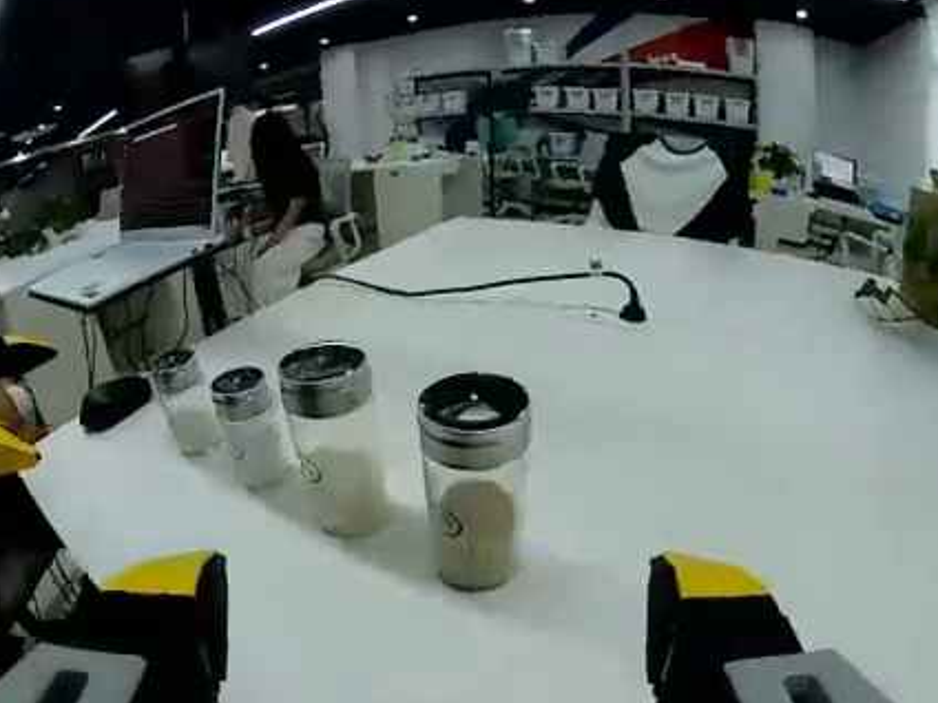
Query: Camera-to-person range in centimetres?
Result: Looks like 207.4 cm.
Query: How much is the width of the brown-filled bottle in centimetres?
Result: It measures about 5.1 cm.
Query: Please determine how far apart the brown-filled bottle @ (x=472, y=480) and the person @ (x=277, y=204) are. Give it in centimetres.
Result: Roughly 215.9 cm in a straight line.
Query: In this picture, how far from the camera is the brown-filled bottle in centimetres?
Result: That's 21.5 cm.
